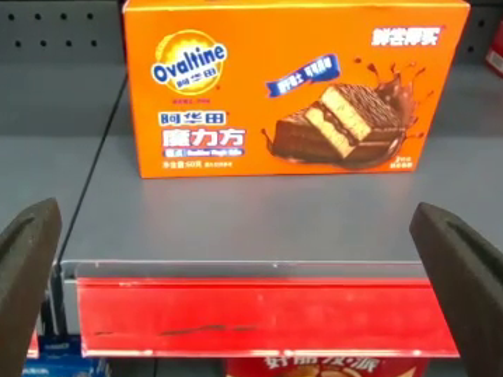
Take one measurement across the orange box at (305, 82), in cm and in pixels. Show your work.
True size ≈ 17.4 cm
Opposite edges: (131, 84), (445, 81)
Size in the image = sqrt((445 - 131)^2 + (84 - 81)^2) = 314 px
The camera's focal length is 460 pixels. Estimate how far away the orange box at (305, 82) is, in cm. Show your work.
Depth = focal length * true size / size in the image = 460 * 17.4 / 314 = 25.5 cm
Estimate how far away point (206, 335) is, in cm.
23.6
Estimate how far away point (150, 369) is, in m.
0.655
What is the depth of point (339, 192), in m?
0.278
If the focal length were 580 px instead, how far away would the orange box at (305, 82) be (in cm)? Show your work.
Depth = focal length * true size / size in the image = 580 * 17.4 / 314 = 32.1 cm
